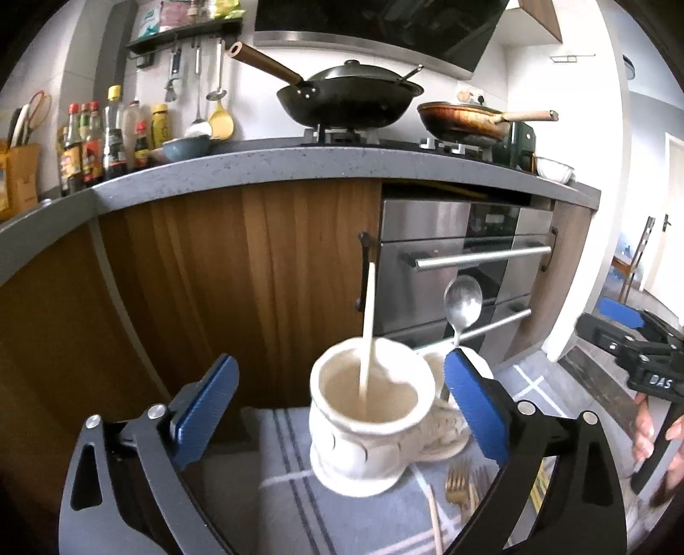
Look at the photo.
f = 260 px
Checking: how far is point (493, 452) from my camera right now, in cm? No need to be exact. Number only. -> 6
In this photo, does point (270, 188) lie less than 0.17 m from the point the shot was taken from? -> no
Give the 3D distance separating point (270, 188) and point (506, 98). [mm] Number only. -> 1402
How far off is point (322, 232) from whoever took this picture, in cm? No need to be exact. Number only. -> 41
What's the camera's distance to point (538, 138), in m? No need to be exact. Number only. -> 0.86
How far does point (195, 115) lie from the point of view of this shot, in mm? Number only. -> 638
